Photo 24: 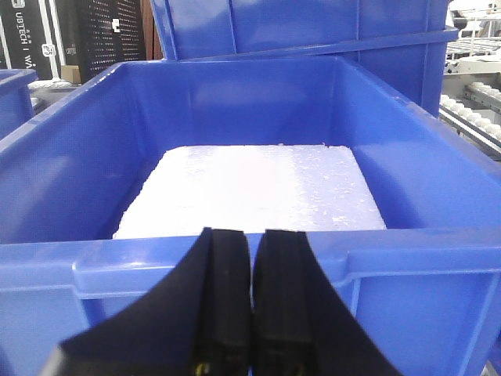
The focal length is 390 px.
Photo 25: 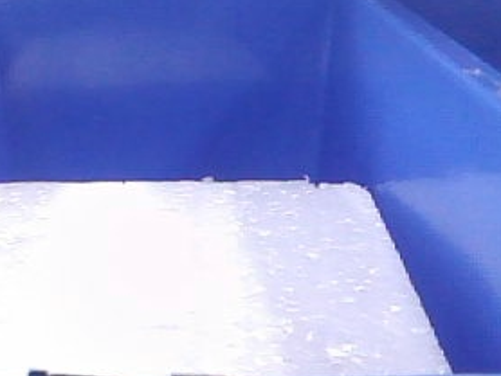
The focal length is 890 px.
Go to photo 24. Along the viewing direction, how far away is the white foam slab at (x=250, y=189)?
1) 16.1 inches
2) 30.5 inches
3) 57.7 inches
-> 1
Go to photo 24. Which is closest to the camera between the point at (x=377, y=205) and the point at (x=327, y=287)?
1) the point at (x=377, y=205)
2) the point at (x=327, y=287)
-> 2
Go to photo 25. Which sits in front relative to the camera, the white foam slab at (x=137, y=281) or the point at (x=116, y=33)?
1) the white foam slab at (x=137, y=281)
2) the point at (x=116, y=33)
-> 1
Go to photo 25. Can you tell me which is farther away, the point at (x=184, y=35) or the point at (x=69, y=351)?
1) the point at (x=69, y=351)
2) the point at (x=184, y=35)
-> 2
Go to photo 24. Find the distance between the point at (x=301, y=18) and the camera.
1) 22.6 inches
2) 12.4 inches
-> 1
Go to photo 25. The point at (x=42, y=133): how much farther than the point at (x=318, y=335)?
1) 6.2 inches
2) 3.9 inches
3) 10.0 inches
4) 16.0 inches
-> 3
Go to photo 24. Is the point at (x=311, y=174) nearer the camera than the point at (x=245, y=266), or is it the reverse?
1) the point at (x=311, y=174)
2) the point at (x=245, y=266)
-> 2
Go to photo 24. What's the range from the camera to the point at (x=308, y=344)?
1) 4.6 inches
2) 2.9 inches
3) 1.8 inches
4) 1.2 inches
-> 2
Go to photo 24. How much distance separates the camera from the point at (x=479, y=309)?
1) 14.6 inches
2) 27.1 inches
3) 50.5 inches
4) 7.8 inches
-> 4
